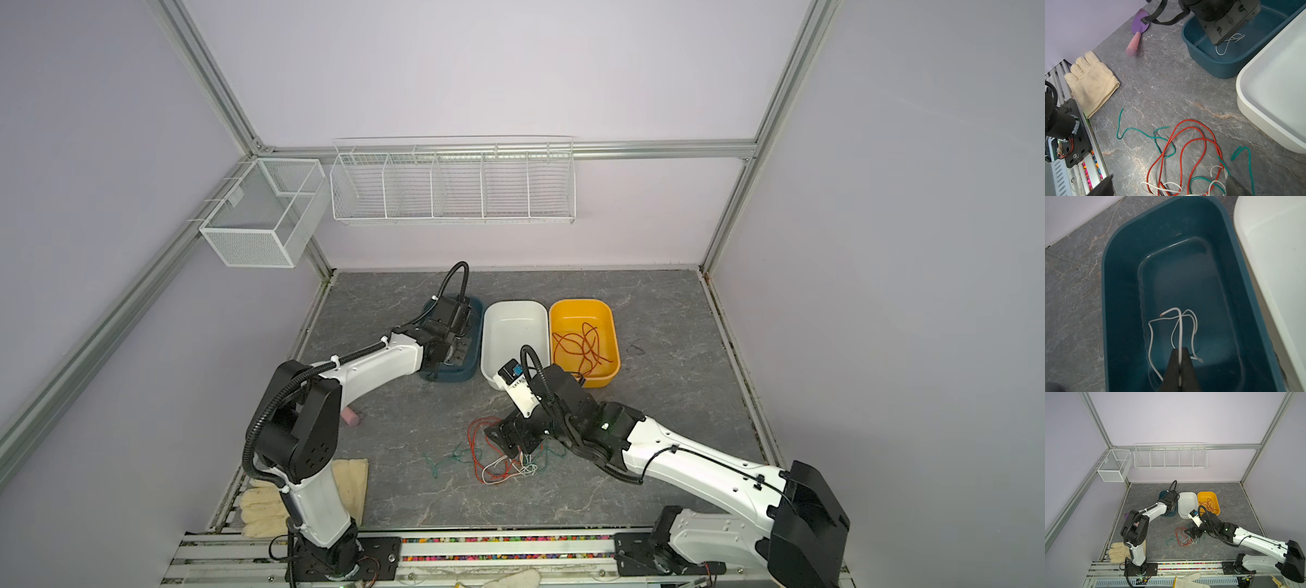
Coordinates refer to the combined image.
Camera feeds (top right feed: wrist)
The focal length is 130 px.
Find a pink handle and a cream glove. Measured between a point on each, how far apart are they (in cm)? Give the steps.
Pink handle: at (1133, 46), depth ≈ 38.9 cm
Cream glove: at (1092, 82), depth ≈ 41.1 cm
Difference across the image ≈ 16.7 cm
Depth difference = 41.1 − 38.9 = 2.2 cm
Total distance = √(difference across the image² + depth difference²) = √(16.7² + 2.2²) = 16.8 cm
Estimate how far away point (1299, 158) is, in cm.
20.7
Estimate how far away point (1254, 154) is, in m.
0.227
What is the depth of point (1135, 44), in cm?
40.0
